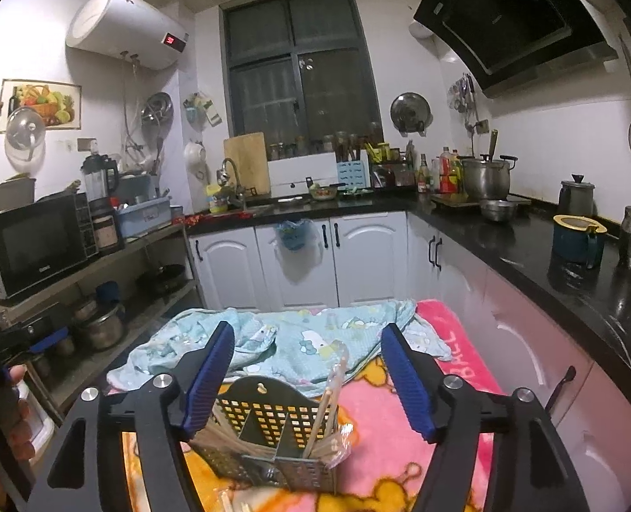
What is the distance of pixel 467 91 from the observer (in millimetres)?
1245

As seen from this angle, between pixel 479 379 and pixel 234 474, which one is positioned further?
pixel 479 379

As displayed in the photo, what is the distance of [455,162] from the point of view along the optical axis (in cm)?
137.9

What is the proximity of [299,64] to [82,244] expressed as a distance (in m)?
1.93

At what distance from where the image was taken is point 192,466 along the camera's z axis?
0.924ft

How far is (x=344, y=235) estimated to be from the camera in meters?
1.41

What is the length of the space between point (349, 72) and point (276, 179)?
101.8 cm

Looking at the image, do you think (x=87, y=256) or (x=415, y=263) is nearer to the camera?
(x=87, y=256)

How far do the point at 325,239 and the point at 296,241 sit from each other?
0.523 ft

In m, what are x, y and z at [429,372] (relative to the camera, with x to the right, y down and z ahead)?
(0.041, 0.041, 0.083)

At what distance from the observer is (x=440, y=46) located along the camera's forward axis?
1372 mm

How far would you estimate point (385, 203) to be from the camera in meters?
1.37

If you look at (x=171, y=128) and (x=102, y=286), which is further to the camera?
(x=171, y=128)

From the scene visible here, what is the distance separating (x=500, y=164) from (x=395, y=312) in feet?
2.47

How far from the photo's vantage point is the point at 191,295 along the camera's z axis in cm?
150.8

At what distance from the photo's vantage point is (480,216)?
2.708 feet

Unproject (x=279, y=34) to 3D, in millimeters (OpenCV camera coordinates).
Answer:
(-275, -1833, 1647)
